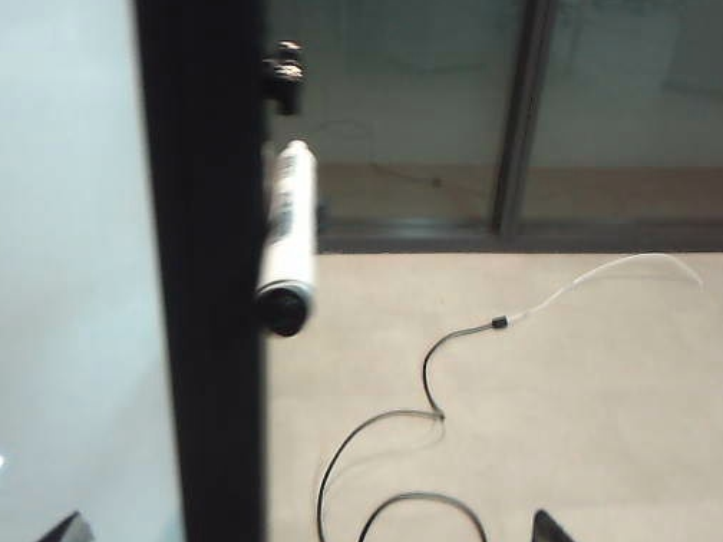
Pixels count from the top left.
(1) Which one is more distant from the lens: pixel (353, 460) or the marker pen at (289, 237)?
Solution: Pixel (353, 460)
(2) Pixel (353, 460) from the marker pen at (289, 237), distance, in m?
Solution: About 1.125 m
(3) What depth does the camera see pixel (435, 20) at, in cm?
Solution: About 158.3 cm
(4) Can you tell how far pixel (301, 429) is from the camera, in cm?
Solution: About 133.8 cm
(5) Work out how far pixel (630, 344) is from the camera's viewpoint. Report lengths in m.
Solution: About 1.632 m
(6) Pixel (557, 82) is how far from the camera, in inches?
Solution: About 66.0 in
